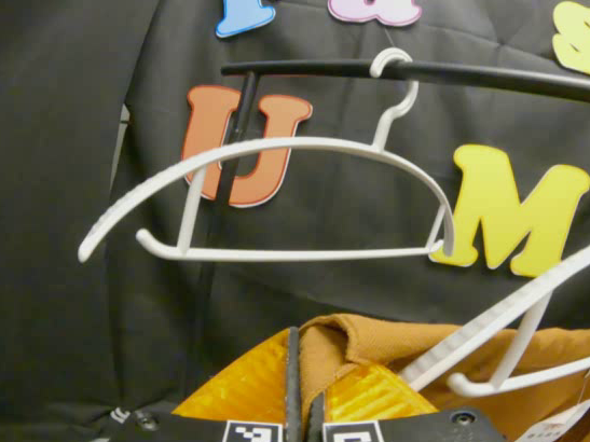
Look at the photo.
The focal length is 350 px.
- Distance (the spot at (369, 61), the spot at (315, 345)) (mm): 221
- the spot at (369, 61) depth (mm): 231
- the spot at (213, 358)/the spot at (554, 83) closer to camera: spot at (554, 83)
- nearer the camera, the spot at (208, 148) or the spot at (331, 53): spot at (331, 53)
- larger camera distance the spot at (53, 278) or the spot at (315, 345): spot at (53, 278)
